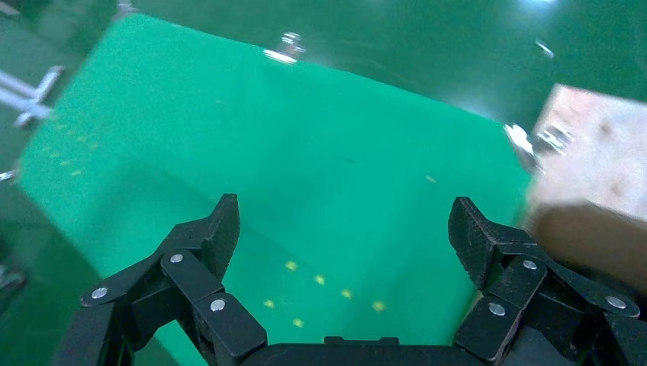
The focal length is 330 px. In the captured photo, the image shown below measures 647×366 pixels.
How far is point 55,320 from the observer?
1.384 meters

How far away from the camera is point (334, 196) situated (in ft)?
1.706

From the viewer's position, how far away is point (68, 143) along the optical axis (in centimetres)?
82.6

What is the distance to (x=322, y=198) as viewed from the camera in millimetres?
527

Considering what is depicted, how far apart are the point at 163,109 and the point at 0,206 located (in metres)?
1.712

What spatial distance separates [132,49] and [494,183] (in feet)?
2.982

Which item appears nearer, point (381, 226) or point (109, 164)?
point (381, 226)

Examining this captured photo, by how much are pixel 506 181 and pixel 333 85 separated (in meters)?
0.325

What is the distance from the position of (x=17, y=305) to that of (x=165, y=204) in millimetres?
1449

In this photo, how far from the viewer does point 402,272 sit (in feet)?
1.451

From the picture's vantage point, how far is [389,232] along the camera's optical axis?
1.536 feet

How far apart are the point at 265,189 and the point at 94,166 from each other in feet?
1.557

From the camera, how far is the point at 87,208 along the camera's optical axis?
73.2 cm

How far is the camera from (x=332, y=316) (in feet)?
1.485

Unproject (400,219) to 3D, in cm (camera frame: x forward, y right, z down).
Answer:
(46.9, 10.6, 4.7)

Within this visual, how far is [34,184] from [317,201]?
77.1cm

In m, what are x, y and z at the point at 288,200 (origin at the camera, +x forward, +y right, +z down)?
(0.551, -0.061, 0.022)

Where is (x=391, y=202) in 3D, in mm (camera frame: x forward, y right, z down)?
(482, 96, 23)

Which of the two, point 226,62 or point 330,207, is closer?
point 330,207

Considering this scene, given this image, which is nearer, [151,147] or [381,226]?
[381,226]

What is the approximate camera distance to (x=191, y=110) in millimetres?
719
